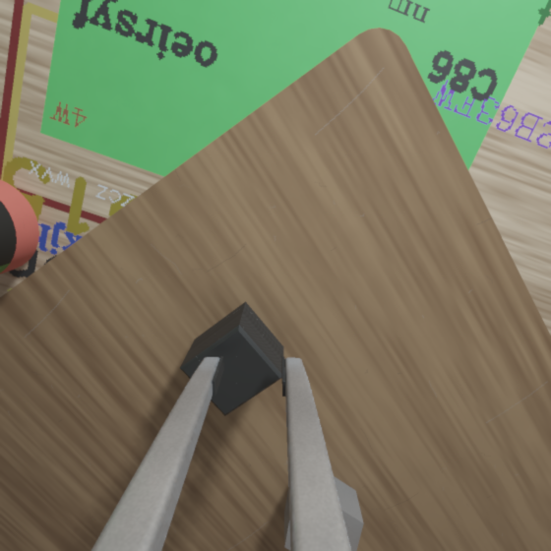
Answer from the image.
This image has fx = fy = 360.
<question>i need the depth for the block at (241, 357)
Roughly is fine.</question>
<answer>about 6 inches</answer>
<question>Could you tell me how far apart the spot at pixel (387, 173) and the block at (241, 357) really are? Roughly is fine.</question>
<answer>about 4 inches</answer>
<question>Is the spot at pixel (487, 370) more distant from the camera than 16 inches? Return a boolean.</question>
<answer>false</answer>
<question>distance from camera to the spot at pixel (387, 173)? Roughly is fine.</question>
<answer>about 6 inches</answer>
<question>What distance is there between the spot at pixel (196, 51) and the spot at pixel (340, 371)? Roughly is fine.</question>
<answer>about 6 inches</answer>
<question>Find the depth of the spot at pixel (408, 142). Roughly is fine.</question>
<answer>about 6 inches</answer>
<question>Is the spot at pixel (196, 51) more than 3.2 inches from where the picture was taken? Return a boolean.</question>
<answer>true</answer>
